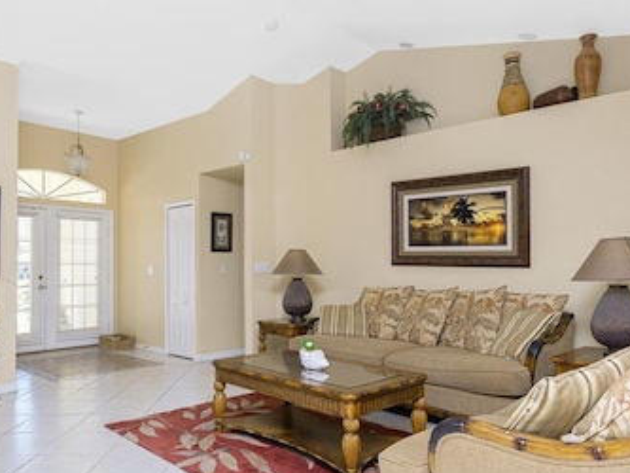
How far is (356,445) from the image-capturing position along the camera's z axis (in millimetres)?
2701

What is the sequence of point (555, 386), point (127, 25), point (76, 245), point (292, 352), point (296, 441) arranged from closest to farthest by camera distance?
point (555, 386), point (296, 441), point (292, 352), point (127, 25), point (76, 245)

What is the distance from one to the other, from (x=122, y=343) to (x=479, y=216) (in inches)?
199

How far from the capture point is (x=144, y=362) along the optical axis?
624cm

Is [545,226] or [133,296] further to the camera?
[133,296]

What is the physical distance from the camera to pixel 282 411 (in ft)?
12.5

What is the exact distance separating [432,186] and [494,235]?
739 mm

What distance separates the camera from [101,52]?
512 centimetres

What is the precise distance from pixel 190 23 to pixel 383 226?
2.56m

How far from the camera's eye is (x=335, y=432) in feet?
10.9

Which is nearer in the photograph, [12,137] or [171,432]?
[171,432]

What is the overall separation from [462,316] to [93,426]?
2.96 meters

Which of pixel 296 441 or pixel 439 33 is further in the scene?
pixel 439 33

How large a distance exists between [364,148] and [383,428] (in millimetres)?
2909

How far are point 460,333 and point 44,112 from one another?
5.52 m

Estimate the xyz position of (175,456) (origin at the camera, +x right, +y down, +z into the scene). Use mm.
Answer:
(-860, 1353, 3077)

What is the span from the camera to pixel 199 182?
6.54m

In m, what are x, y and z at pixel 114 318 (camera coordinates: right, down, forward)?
(-2.98, 1.24, 7.63)

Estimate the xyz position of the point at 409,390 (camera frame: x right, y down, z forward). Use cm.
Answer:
(54, 90, 301)

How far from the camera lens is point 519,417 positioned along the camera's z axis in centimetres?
151

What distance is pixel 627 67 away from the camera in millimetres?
4313

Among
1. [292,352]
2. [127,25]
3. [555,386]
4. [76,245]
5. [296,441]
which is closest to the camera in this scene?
[555,386]

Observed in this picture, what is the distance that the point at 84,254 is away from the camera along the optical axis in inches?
294
